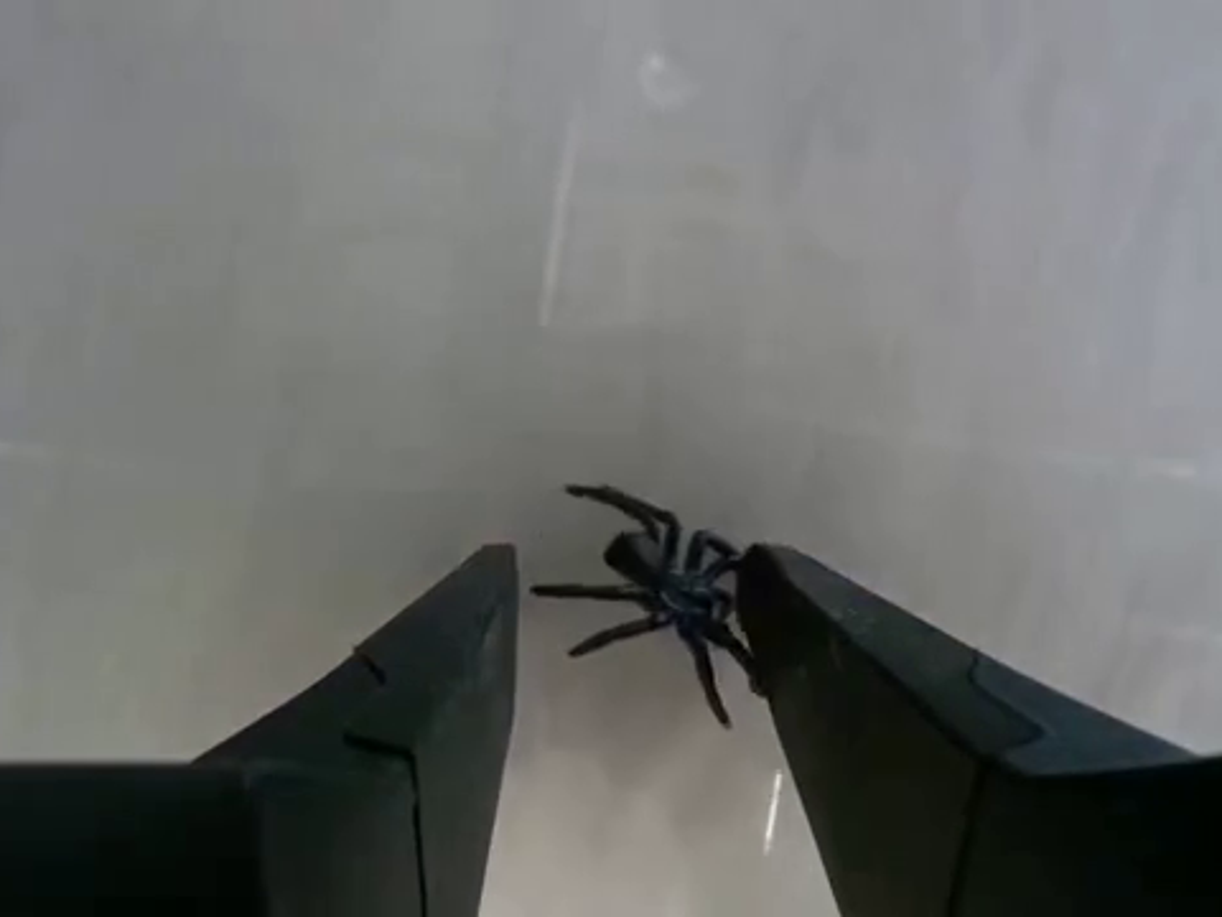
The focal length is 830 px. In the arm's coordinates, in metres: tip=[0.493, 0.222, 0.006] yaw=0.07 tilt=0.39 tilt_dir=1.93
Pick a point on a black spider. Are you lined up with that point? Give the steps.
Black spider: at (660, 592)
Spot straight below the gripper: (660, 600)
Offset right in the picture ≈ 0.000 m
Offset up in the picture ≈ 0.001 m
Picture right, in the arm's axes = (cos(yaw), sin(yaw)) = (cos(0.07), sin(0.07)) = (0.998, 0.070)
Picture up, in the arm's axes = (-sin(yaw), cos(yaw)) = (-0.070, 0.998)
Move = offset right × picture right + offset up × picture up = 0.000 × (0.998, 0.070) + 0.001 × (-0.070, 0.998) = (0.000, 0.001) m
Target = tip + move = (0.493, 0.222) + (0.000, 0.001) = (0.493, 0.223) m
Distance to move = √(0.000² + 0.001²) = 0.001 m
Lined up (within 0.02 m)? 0.001 < 0.02, so yes
